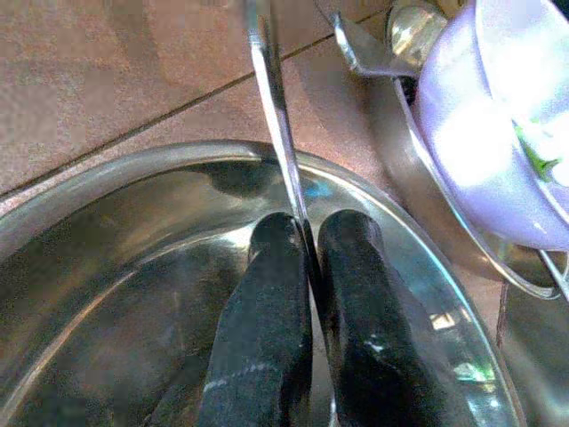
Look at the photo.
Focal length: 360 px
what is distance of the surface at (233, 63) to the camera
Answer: From the viewpoint of this photo, the surface at (233, 63) is 15.0 cm away.
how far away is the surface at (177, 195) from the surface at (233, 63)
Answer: In the real scene, the surface at (233, 63) and the surface at (177, 195) are separated by 7.2 cm, point to point.
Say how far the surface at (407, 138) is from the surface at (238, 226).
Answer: The Euclidean distance from the surface at (407, 138) to the surface at (238, 226) measures 8.4 cm.
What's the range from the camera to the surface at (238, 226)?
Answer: The z-distance from the camera to the surface at (238, 226) is 12.4 cm.
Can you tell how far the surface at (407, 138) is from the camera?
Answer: Measured from the camera, the surface at (407, 138) is 15.5 cm away.
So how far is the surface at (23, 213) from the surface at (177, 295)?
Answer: Going straight from the surface at (23, 213) to the surface at (177, 295) covers 4.8 cm.
